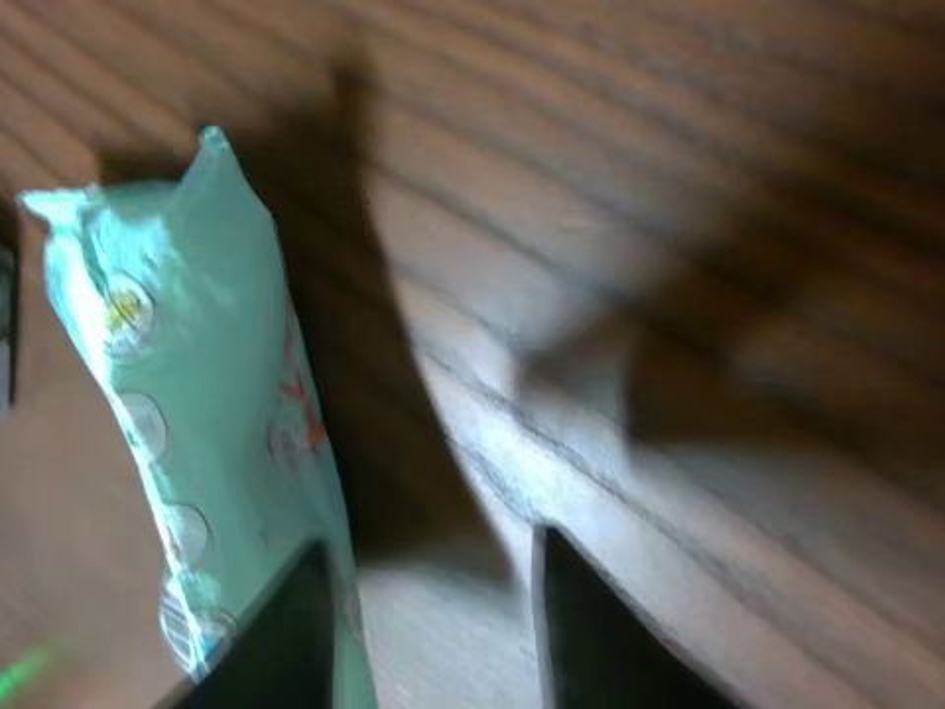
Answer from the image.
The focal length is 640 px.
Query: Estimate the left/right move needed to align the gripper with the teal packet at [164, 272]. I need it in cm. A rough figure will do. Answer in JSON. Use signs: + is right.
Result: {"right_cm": -4}
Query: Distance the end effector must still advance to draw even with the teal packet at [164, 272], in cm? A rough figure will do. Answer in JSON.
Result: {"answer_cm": 2}
